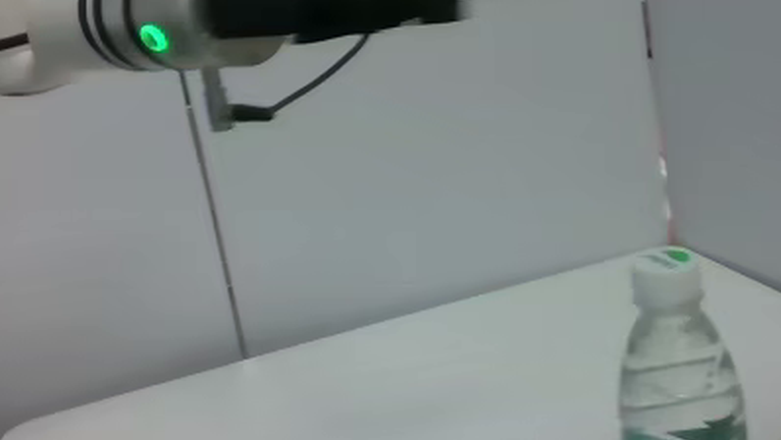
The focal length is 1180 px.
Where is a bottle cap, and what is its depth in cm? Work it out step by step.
Pixel: (668, 272)
Edge pixels: (632, 281), (700, 275)
Size in the image = √((700 - 632)² + (281 - 275)²) = 68 px
Physical size ≈ 3.1 cm
Distance from the camera = focal length × physical size / size in the image = 1180 × 3.1 / 68 = 53.8 cm
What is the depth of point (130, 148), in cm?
92.2
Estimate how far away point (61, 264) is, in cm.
91.8
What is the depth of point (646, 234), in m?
1.106
